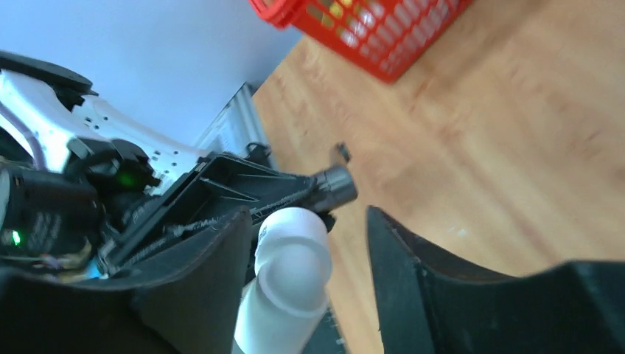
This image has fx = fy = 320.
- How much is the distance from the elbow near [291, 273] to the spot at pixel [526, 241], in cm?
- Approximately 29.3 centimeters.
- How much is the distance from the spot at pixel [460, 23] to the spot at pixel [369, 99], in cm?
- Approximately 16.1 centimeters.
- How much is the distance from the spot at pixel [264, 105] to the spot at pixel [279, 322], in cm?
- Approximately 62.3 centimeters.
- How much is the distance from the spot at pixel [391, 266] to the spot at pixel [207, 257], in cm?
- Approximately 5.8 centimeters.
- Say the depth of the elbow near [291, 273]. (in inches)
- About 5.6 inches.
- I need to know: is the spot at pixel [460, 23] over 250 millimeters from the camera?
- yes
